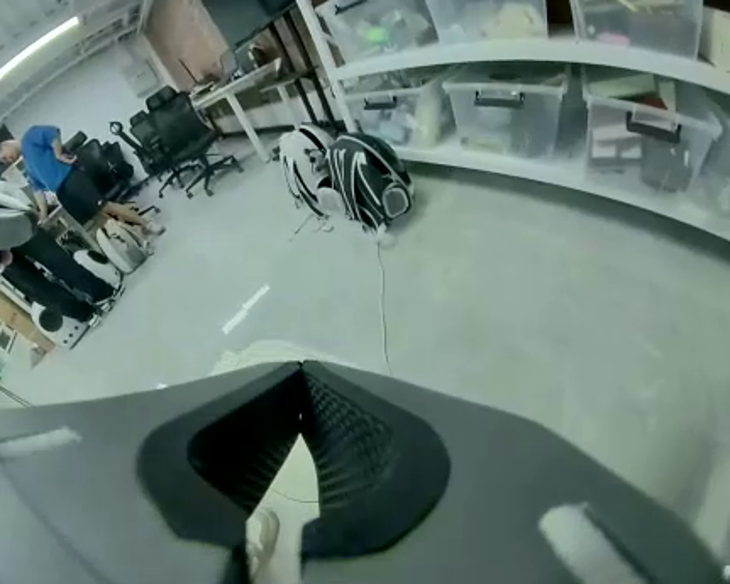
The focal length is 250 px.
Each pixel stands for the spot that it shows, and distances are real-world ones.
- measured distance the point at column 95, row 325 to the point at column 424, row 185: 236.4 cm
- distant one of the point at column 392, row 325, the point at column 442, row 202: The point at column 442, row 202
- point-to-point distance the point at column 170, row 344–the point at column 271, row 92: 250.9 cm
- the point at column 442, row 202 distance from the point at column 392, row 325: 61.9 cm
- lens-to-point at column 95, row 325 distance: 124.1 cm
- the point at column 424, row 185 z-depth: 120.2 cm
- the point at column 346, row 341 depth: 85.4 cm
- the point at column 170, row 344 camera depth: 100.9 cm
